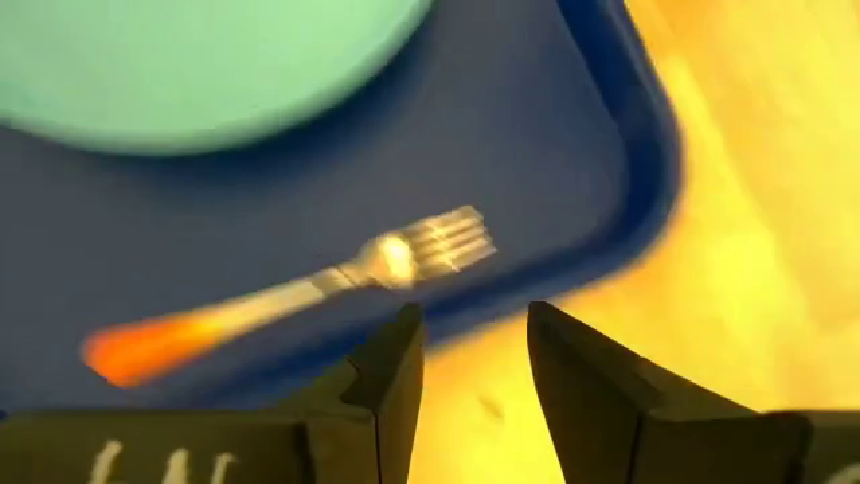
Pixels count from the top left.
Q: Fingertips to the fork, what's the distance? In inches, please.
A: 4.5 in
